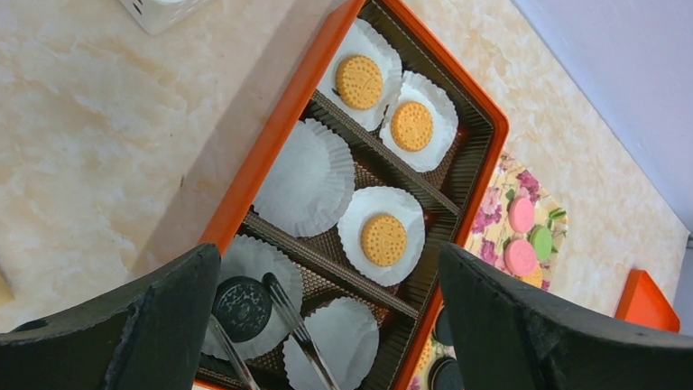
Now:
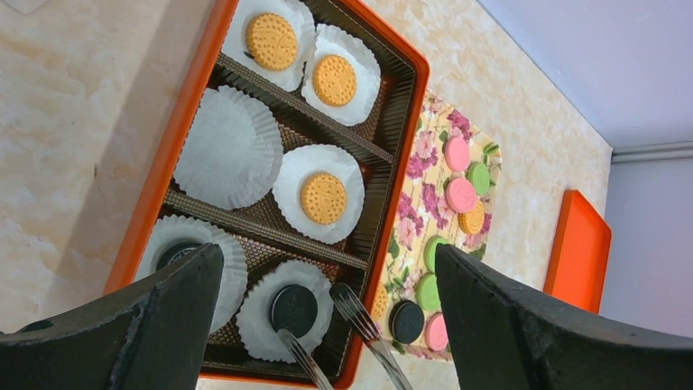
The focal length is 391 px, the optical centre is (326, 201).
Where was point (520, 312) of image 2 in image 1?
on the gripper
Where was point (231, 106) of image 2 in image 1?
[312, 139]
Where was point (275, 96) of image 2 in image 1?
[357, 135]
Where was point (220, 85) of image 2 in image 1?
[307, 117]
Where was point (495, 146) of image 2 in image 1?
[562, 212]
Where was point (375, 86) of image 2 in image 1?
[450, 136]
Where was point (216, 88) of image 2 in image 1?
[303, 119]
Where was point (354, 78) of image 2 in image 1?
[431, 127]
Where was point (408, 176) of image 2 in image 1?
[471, 230]
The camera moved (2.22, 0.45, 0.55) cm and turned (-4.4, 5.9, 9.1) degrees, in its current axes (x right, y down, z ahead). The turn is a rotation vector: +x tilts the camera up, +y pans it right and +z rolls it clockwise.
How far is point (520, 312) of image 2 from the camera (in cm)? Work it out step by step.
Same point in image 1: it moves with the camera, so can't triangulate
Estimated depth ~ 8.3 cm
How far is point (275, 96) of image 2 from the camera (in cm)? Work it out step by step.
Same point in image 1: (357, 135)
Lens distortion: small
With the camera's turn undone = (357, 135) rotated by (4.4, -5.9, -9.1) degrees = (304, 103)
Shift in x = 304 - 275 = 29 px
Pixels from centre = 304 - 326 = -22 px
Depth = (focal length * move right - pixels from centre * move ahead) / shift = (391 * 2.22 - (-22) * 0.55) / 29 = (868.02 - (-12.1)) / 29 = 880.12 / 29 = 30.3 cm
